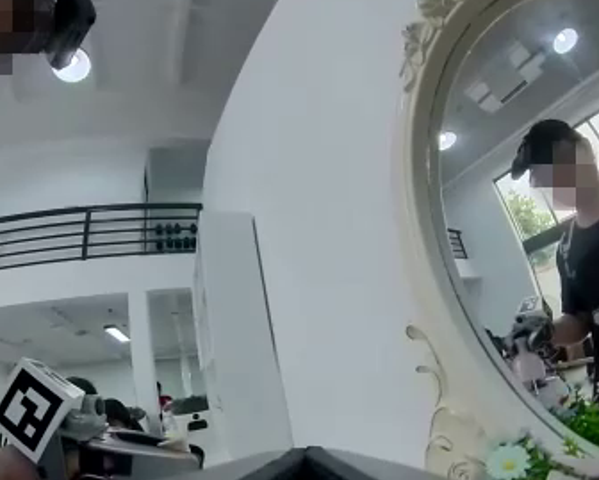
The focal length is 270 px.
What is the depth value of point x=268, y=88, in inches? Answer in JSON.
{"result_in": 44.6}
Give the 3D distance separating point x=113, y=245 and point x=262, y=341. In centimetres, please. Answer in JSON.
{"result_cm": 336.4}
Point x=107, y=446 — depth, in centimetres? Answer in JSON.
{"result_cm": 14.6}
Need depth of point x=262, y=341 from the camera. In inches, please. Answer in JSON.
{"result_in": 41.4}
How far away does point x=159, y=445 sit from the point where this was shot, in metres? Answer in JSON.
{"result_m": 0.191}
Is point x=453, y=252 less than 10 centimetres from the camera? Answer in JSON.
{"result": false}
